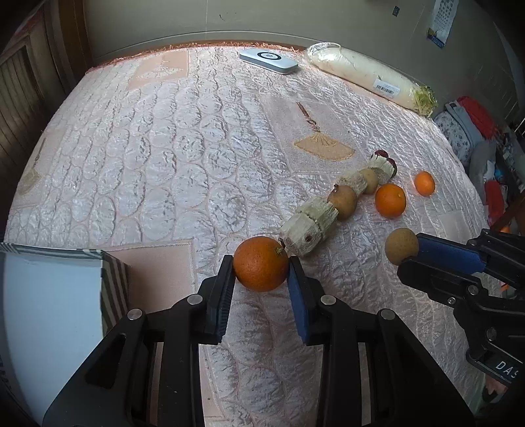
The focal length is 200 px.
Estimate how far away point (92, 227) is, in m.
0.13
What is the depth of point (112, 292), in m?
0.09
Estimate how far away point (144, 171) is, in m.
0.16
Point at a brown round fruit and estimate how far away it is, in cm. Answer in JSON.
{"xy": [343, 196], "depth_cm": 15.0}
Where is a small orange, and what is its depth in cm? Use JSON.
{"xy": [423, 181], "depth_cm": 19.1}
